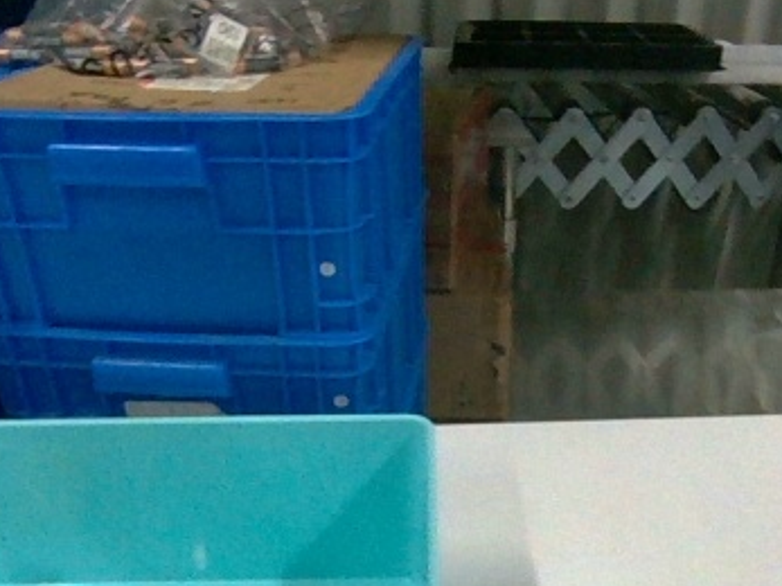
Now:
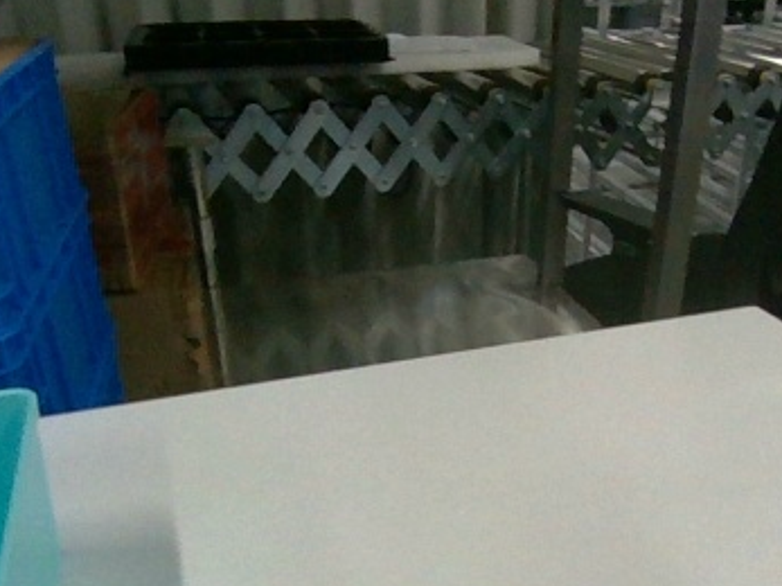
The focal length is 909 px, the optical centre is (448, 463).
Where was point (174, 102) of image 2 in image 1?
[496, 101]
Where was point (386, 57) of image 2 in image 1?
[717, 66]
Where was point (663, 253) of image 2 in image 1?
out of view
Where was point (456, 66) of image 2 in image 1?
out of view
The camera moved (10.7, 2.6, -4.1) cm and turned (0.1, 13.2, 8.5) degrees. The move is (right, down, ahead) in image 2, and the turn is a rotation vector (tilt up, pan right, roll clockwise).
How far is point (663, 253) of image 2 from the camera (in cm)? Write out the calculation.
Match in image 1: out of view, so can't triangulate
Estimated depth ≈ 118.0 cm
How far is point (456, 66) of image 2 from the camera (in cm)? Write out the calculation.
Match in image 1: out of view, so can't triangulate
Estimated depth ≈ 173.6 cm
